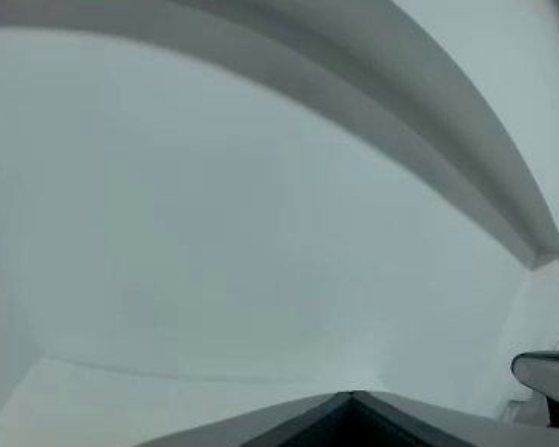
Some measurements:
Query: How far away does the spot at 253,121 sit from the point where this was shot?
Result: I'd estimate 41.7 centimeters.
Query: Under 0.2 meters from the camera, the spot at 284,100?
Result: nope
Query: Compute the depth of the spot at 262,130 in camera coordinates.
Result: It's roughly 42.2 centimeters from the lens.
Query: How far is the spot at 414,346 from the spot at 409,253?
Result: It's about 31.5 centimeters.
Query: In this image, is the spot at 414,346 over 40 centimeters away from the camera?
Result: yep
